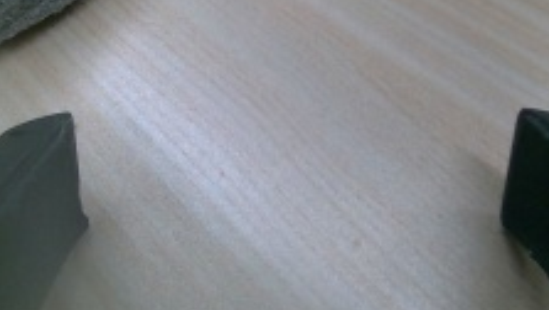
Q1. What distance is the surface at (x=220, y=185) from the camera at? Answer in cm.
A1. around 10.8 cm

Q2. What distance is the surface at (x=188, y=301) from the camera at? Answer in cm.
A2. around 9.8 cm

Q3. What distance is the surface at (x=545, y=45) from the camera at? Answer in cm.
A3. around 12.2 cm

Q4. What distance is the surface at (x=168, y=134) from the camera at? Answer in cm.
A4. around 11.2 cm

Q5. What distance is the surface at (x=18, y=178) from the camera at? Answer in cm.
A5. around 6.8 cm

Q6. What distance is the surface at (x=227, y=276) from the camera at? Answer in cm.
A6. around 10.0 cm

